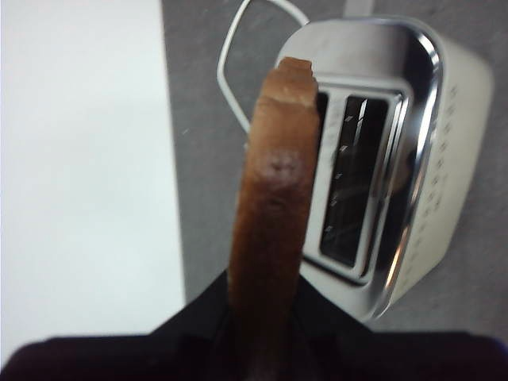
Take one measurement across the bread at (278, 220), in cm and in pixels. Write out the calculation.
Real size ≈ 1.6 cm
Edge pixels: (237, 213), (306, 225)
Apparent size = √((306 − 237)² + (225 − 213)²) = 70 px
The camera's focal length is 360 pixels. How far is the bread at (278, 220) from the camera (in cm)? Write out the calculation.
Depth = focal length × real size ÷ apparent size = 360 × 1.6 ÷ 70 = 8.2 cm
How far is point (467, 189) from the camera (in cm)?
37.5
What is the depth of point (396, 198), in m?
0.27
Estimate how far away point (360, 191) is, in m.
0.29
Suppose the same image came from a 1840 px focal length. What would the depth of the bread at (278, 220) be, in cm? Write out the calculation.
Depth = focal length × real size ÷ apparent size = 1840 × 1.6 ÷ 70 = 42.1 cm
